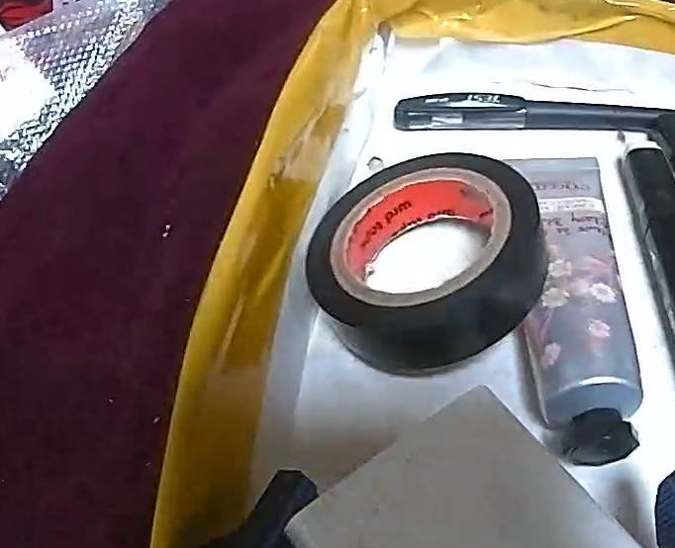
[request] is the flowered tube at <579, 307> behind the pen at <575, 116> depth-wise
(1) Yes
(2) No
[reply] (2) No
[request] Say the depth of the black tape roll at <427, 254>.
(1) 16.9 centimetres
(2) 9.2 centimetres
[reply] (1) 16.9 centimetres
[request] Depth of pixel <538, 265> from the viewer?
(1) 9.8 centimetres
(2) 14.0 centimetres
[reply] (2) 14.0 centimetres
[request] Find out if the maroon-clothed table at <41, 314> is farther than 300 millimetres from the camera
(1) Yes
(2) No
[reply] (2) No
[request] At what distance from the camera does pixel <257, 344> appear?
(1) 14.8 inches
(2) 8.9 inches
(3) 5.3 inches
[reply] (3) 5.3 inches
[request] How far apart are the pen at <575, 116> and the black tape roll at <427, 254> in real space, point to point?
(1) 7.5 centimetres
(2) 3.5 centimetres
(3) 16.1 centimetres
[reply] (1) 7.5 centimetres
